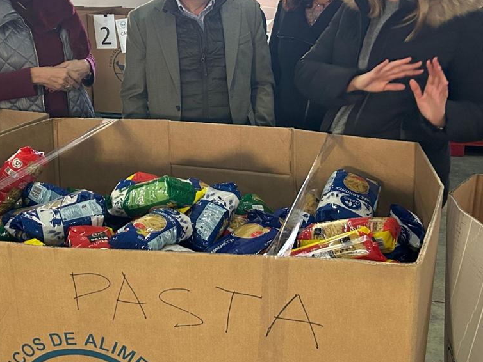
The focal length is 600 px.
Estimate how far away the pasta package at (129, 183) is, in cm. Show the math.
Edges: (144, 172), (111, 215)
Actual size ~ 11.2 cm
Apparent size = sqrt((144 - 111)**2 + (215 - 172)**2) = 54 px
Depth = focal length * actual size / apparent size = 600 * 11.2 / 54 = 124.4 cm
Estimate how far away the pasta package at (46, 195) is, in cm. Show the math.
Edges: (21, 198), (72, 191)
Actual size ~ 10.9 cm
Apparent size = sqrt((72 - 21)**2 + (198 - 191)**2) = 51 px
Depth = focal length * actual size / apparent size = 600 * 10.9 / 51 = 128.2 cm
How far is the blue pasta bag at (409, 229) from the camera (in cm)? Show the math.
Edges: (400, 205), (416, 250)
Actual size ~ 8.8 cm
Apparent size = sqrt((416 - 400)**2 + (250 - 205)**2) = 48 px
Depth = focal length * actual size / apparent size = 600 * 8.8 / 48 = 110.0 cm
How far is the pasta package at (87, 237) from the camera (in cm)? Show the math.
Edges: (67, 234), (112, 236)
Actual size ~ 8.0 cm
Apparent size = sqrt((112 - 67)**2 + (236 - 234)**2) = 45 px
Depth = focal length * actual size / apparent size = 600 * 8.0 / 45 = 106.7 cm
